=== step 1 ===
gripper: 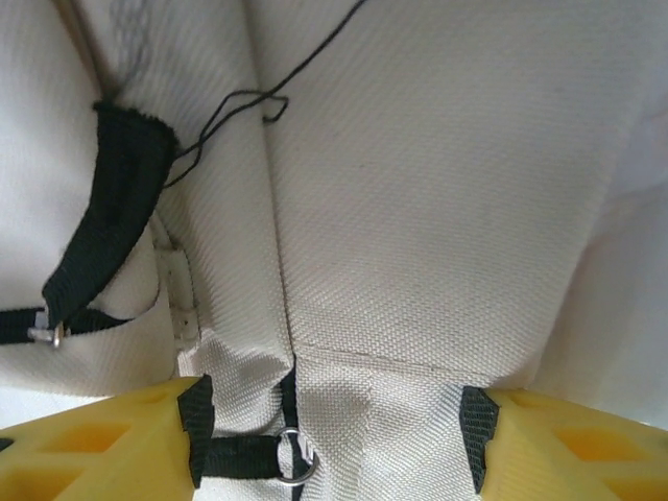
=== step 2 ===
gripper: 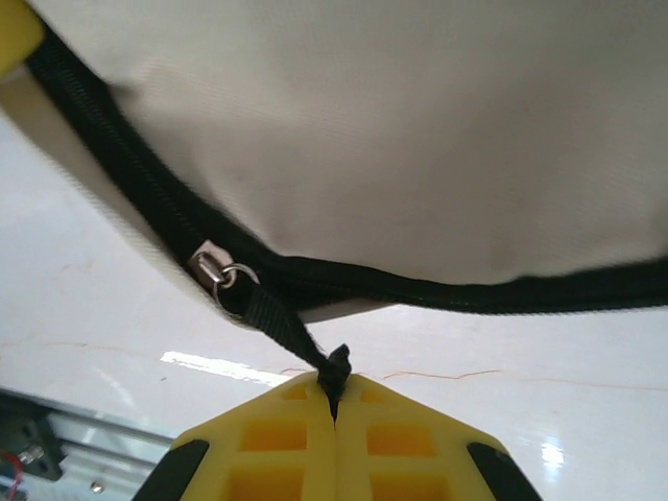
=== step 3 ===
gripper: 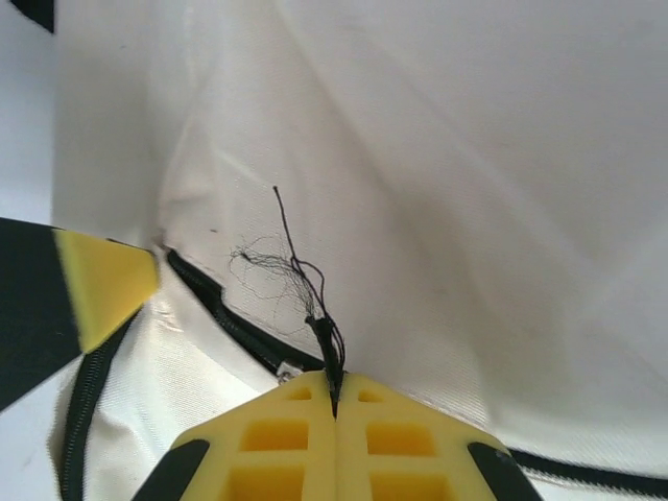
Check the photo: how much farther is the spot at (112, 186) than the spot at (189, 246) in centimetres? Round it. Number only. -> 3
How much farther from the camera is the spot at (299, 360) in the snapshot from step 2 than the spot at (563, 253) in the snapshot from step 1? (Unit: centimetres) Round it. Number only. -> 11
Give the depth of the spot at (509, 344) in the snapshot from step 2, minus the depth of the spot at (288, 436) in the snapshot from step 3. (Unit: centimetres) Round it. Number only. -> 8
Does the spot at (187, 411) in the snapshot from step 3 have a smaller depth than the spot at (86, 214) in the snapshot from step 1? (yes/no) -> No
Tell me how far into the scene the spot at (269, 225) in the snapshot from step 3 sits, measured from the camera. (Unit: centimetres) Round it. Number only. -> 15
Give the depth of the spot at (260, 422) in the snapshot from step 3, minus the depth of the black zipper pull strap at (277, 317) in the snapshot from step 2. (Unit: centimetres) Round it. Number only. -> -5
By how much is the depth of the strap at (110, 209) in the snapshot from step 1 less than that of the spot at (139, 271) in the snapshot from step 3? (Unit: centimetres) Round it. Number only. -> 7
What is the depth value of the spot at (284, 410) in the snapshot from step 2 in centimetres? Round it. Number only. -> 7
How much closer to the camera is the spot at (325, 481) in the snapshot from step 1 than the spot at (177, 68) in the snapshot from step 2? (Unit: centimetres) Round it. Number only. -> 3
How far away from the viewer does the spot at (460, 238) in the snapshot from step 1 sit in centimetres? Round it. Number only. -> 8
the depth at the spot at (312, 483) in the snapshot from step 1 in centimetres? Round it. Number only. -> 11
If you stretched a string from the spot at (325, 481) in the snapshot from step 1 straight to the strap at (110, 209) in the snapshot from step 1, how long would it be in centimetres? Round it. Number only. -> 8
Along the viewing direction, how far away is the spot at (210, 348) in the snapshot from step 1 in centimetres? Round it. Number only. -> 9
